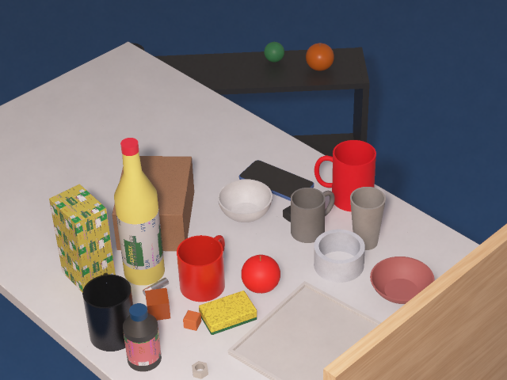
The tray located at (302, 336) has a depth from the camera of 7 feet.
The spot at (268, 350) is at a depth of 6 feet.
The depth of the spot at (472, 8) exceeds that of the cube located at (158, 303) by 9 feet.
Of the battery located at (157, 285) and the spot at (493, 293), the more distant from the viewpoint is the battery located at (157, 285).
